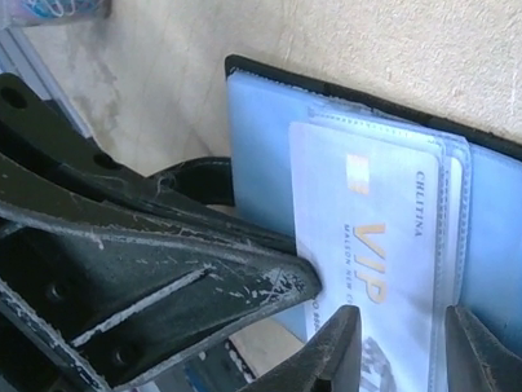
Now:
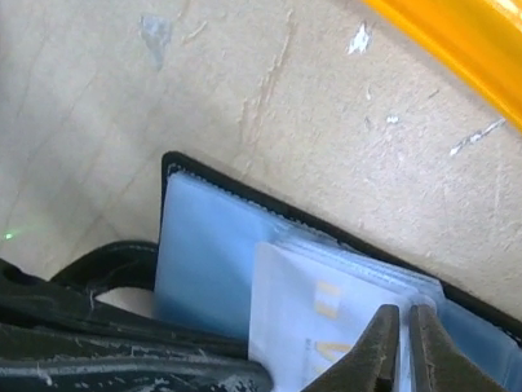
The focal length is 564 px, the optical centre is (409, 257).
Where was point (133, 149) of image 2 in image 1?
[207, 55]
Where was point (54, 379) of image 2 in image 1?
[106, 245]
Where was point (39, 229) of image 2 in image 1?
[156, 157]
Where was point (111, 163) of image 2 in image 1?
[194, 74]
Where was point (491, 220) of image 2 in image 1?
[512, 29]
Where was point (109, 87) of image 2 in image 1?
out of view
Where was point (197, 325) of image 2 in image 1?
[259, 217]
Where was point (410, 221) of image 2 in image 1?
[432, 57]
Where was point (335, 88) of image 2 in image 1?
out of view
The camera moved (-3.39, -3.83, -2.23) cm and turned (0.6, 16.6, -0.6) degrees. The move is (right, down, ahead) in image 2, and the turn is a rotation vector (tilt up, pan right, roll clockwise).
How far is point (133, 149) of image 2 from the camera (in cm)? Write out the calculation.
In image 1: (207, 55)
Lens distortion: small
Corrected for the turn = (207, 55) rotated by (-0.6, -16.6, 0.6) degrees = (-1, 25)
Parallax in x = -1 - 133 = -134 px
Pixels from centre = -1 - 409 = -410 px
Depth = (focal length × move right - pixels from centre × move ahead) / parallax = (564 × (-3.39) - (-410) × (-2.23)) / (-134) = (-1911.96 - 914.3) / (-134) = -2826.26 / (-134) = 21.1 cm
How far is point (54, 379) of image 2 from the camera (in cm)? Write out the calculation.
In image 1: (106, 245)
Lens distortion: small
Corrected for the turn = (106, 245) rotated by (-0.6, -16.6, 0.6) degrees = (-152, 244)
Parallax in x = -152 - 54 = -206 px
Pixels from centre = -152 - 409 = -561 px
Depth = (focal length × move right - pixels from centre × move ahead) / parallax = (564 × (-3.39) - (-561) × (-2.23)) / (-206) = (-1911.96 - 1251.03) / (-206) = -3162.99 / (-206) = 15.4 cm
